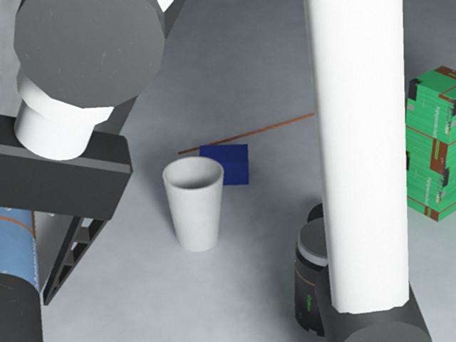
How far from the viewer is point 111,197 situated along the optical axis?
631 mm

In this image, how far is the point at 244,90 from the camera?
1545 mm

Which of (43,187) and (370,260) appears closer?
(43,187)

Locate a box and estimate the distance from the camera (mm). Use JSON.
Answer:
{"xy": [432, 143], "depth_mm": 1129}

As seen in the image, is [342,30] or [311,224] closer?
[342,30]

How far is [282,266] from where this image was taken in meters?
1.111

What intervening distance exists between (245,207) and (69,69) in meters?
0.745

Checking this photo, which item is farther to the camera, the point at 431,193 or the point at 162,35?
the point at 431,193

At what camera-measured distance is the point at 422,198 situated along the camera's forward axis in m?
1.185

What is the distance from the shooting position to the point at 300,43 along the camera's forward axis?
171.2 cm

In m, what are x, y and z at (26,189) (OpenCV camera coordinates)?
(-0.150, 0.014, 0.605)

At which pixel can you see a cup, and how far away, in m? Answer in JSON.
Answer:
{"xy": [194, 203], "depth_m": 1.086}

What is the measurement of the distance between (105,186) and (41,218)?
30.99 inches

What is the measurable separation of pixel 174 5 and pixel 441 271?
335.5 cm

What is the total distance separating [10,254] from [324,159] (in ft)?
0.954

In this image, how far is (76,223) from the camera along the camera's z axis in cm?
66.7

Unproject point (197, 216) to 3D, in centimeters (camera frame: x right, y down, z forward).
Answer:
(-4.1, 6.2, 110.2)

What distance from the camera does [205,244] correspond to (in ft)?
3.740

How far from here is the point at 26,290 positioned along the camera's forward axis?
2.301ft
